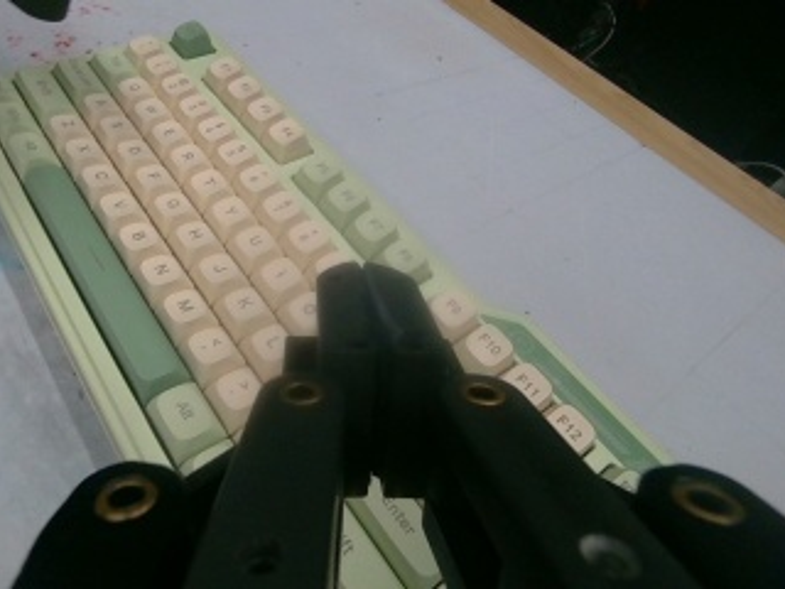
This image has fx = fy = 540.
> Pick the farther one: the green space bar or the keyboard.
The keyboard
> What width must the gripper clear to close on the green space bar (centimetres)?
About 1.7 cm
